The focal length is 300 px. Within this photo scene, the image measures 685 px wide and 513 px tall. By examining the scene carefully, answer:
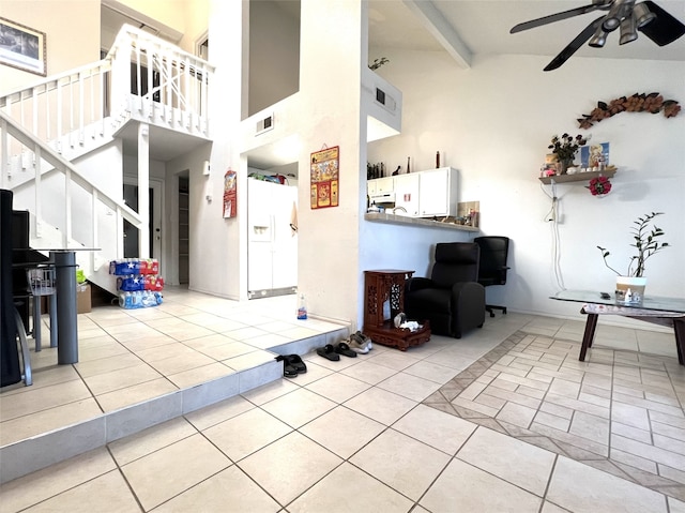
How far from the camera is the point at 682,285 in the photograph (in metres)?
3.48

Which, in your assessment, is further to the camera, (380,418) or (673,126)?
(673,126)

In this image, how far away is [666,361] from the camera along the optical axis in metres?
2.55

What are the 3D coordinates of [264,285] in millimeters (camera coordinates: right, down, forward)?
(-1208, 450, 4652)

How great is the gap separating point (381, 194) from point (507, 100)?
2492 mm

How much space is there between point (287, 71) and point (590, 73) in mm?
5325

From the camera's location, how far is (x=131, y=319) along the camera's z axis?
10.4ft

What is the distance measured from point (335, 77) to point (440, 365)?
297 centimetres

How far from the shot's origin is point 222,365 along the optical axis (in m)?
1.94

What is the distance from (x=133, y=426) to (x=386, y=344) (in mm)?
1970

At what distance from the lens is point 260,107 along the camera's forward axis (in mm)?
5918

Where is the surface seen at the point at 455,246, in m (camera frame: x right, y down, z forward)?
(1.44, -0.12, 3.81)

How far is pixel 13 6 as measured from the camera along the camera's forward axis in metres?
4.47

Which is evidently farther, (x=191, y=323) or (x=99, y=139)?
(x=99, y=139)

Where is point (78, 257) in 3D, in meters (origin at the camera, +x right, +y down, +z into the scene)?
(-3.31, 0.01, 3.75)

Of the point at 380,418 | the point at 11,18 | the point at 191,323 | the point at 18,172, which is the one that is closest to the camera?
the point at 380,418

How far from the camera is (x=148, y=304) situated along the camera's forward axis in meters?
3.86

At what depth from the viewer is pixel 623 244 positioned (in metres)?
3.80

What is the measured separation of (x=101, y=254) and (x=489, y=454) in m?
4.86

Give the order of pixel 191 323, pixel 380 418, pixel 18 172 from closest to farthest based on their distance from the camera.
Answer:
pixel 380 418 → pixel 191 323 → pixel 18 172

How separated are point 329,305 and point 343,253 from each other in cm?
60

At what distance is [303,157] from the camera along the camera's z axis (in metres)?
3.51

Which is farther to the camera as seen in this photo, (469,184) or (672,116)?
(469,184)
